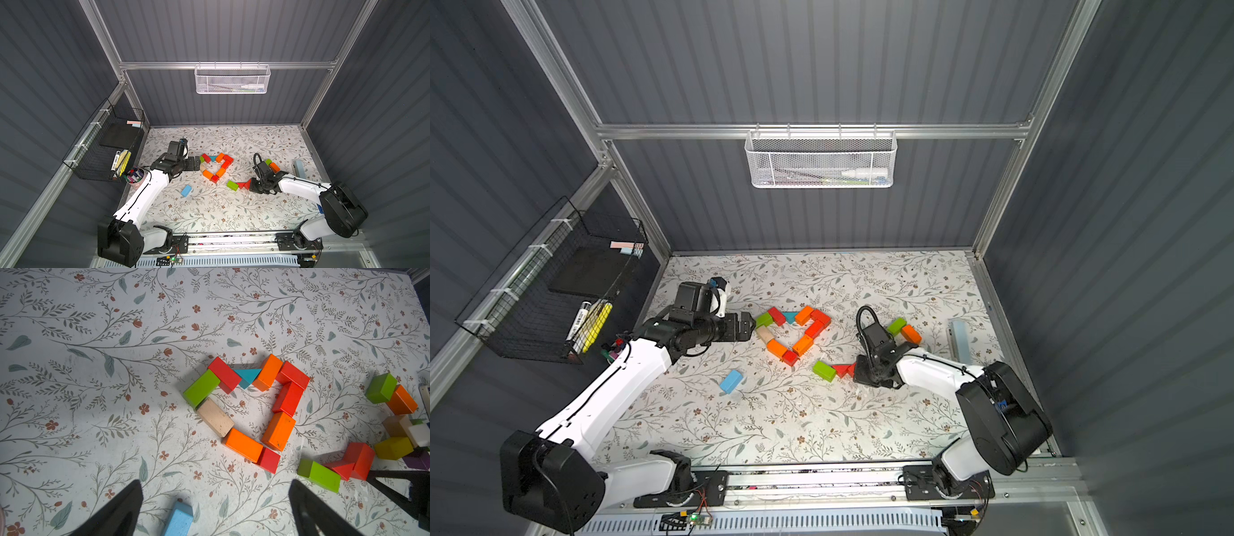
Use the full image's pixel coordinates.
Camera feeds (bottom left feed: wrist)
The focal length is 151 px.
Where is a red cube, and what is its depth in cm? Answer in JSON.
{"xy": [270, 460], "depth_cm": 24.5}
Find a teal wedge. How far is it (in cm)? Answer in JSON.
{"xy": [247, 377], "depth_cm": 27.1}
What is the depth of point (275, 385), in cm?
30.9
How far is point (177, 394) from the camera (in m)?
0.266
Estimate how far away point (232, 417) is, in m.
0.278
